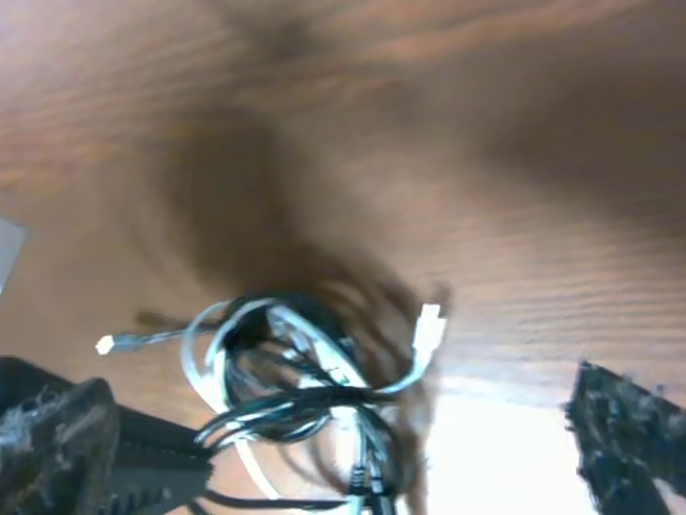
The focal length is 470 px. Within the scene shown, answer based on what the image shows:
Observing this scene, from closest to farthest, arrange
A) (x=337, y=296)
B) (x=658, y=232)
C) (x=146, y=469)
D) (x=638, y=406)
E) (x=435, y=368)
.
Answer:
(x=638, y=406) → (x=146, y=469) → (x=658, y=232) → (x=435, y=368) → (x=337, y=296)

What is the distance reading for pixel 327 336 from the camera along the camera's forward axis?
0.782 feet

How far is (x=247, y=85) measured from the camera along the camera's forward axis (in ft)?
0.938

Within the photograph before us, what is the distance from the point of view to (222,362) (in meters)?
0.258

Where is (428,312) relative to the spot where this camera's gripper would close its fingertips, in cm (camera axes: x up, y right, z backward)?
(0.7, 4.4, -13.5)

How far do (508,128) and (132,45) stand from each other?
27.4 cm

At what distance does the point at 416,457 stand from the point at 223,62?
259 mm

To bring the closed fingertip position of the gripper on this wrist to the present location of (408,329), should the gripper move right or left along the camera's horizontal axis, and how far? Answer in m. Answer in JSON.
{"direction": "right", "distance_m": 0.035}

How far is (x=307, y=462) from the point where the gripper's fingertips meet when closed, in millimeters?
175

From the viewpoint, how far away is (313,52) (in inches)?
10.53

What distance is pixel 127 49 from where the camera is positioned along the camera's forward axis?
13.14 inches

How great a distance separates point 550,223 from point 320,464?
0.168 meters

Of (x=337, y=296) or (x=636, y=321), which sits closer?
(x=636, y=321)

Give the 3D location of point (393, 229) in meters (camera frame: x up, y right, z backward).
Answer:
(0.014, 0.026, -0.240)

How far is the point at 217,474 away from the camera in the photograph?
27.6 centimetres

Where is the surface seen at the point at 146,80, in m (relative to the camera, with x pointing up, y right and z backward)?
(0.125, -0.140, -0.324)

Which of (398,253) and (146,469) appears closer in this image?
(146,469)

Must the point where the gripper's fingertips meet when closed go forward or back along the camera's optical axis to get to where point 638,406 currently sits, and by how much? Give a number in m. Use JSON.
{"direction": "back", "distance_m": 0.017}

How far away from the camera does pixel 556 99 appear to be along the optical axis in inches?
8.35

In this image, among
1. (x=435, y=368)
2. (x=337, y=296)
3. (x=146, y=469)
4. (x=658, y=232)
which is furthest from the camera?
(x=337, y=296)

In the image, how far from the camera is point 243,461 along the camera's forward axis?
26.9 centimetres

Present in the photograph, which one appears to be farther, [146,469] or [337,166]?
[337,166]

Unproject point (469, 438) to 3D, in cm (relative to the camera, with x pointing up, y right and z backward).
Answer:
(-8.4, 5.9, -21.7)

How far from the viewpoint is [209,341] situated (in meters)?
0.285

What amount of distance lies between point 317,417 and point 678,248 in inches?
6.93

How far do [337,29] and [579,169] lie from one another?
0.496ft

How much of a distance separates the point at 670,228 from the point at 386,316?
0.128 metres
